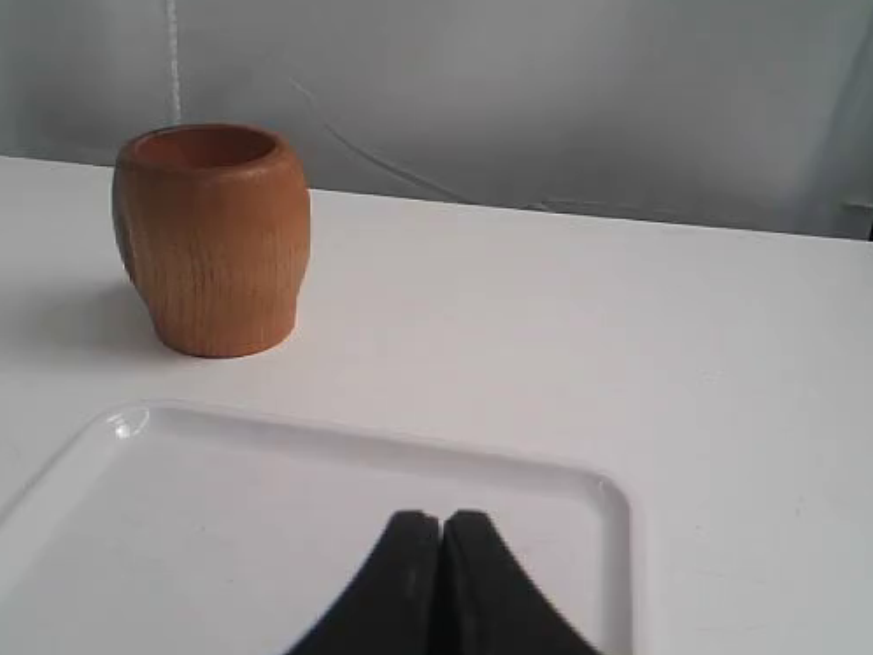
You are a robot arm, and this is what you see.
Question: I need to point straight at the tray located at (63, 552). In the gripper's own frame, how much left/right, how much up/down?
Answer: You'd move 15.1 centimeters to the left and 12.2 centimeters down.

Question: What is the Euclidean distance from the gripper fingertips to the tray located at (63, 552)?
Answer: Around 29.0 centimeters, I'd say.

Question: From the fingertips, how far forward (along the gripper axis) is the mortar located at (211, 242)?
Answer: Looks like 33.5 centimeters.

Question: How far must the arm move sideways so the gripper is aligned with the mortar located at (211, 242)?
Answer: 10.7 centimeters to the left, roughly.

